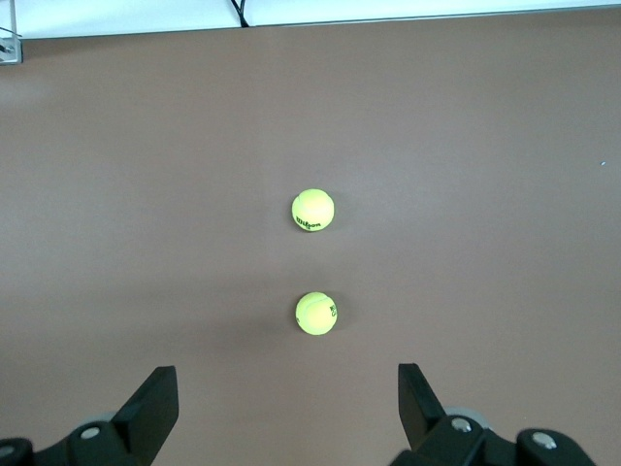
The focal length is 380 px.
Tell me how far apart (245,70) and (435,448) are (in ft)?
2.162

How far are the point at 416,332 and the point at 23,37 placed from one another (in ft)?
2.766

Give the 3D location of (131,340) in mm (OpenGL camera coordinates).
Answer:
(-314, -183, -647)

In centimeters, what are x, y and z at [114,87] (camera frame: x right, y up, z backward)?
(-34.4, 25.4, -64.4)

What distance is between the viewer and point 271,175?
64.4cm

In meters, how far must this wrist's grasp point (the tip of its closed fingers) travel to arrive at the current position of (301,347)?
0.502

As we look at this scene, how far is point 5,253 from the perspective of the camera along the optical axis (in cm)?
64.6

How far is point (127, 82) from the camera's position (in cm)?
64.3

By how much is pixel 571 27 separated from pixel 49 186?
0.938 metres

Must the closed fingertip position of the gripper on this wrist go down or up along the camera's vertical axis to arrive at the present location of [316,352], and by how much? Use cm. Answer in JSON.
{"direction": "down", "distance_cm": 14.4}

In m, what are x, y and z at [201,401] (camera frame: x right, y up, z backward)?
(-0.193, -0.290, -0.648)

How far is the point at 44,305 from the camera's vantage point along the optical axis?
2.122ft

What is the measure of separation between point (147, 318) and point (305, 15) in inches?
23.04

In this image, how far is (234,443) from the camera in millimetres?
649

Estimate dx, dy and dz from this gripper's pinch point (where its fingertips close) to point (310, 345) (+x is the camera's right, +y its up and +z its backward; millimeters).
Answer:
(8, -131, -483)

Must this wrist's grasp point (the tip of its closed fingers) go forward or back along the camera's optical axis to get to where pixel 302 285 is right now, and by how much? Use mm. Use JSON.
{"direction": "forward", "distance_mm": 483}

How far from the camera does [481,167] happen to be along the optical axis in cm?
64.1

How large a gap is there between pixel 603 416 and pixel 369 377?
40.9 centimetres

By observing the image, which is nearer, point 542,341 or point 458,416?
point 458,416

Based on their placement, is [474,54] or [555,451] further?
[474,54]

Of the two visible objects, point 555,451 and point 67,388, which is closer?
point 555,451

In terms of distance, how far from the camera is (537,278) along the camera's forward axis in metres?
0.642

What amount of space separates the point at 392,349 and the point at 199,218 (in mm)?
401

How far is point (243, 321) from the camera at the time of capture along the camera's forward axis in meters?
0.647

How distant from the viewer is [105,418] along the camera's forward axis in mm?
650
